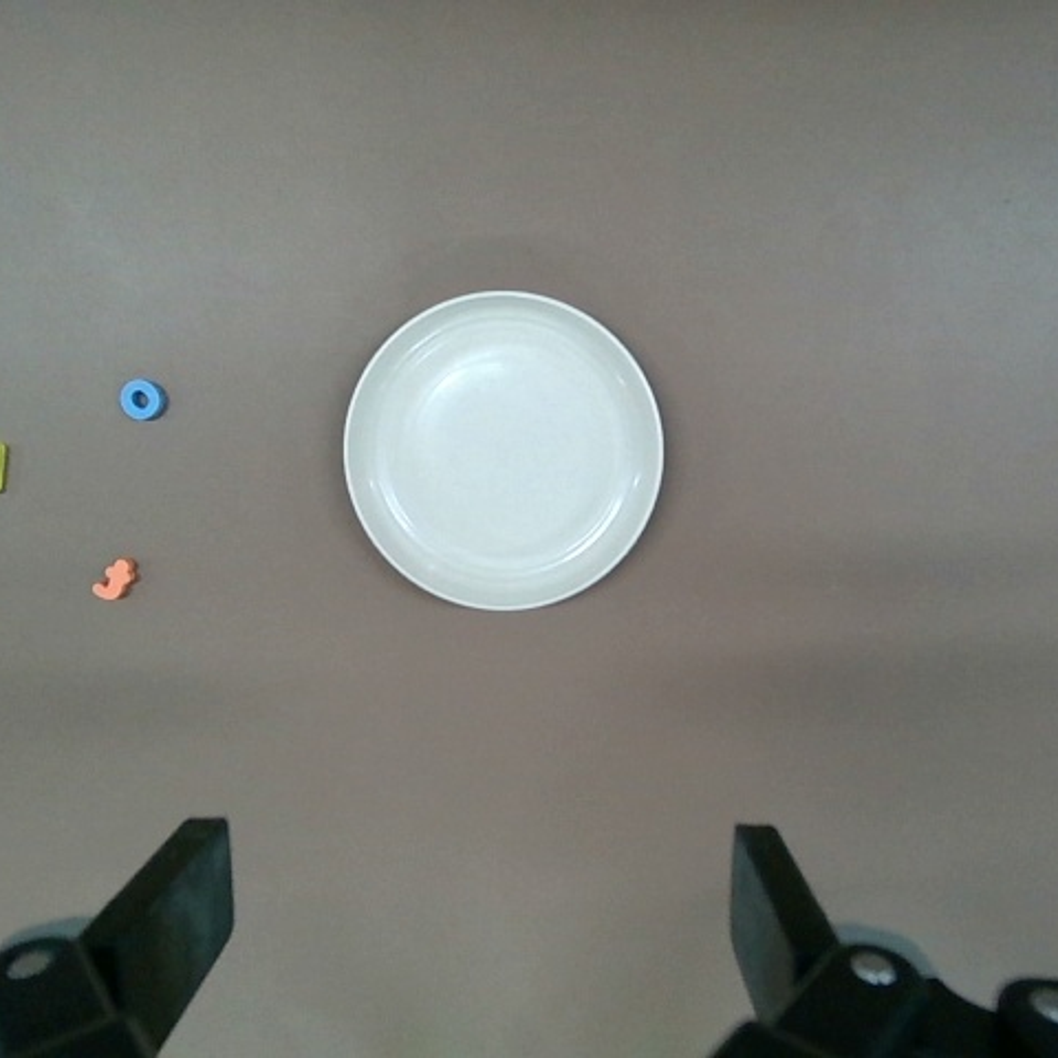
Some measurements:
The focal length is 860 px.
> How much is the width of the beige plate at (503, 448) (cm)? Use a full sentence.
The beige plate at (503, 448) has a width of 20.0 centimetres.
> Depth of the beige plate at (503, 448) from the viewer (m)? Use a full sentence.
Along the camera's viewing axis, the beige plate at (503, 448) is 0.549 metres out.
